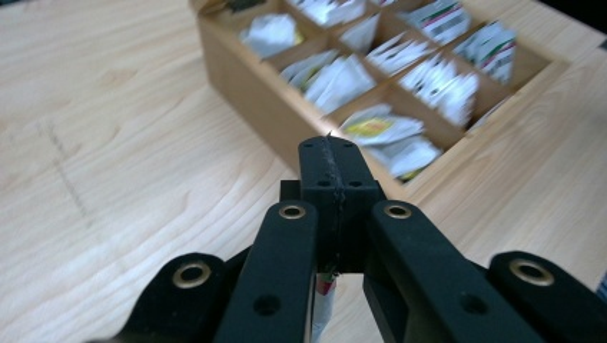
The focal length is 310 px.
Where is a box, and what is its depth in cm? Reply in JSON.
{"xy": [285, 117], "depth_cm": 22.3}
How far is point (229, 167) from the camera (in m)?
0.26
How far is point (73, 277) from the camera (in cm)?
20.3
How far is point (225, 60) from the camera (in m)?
0.26
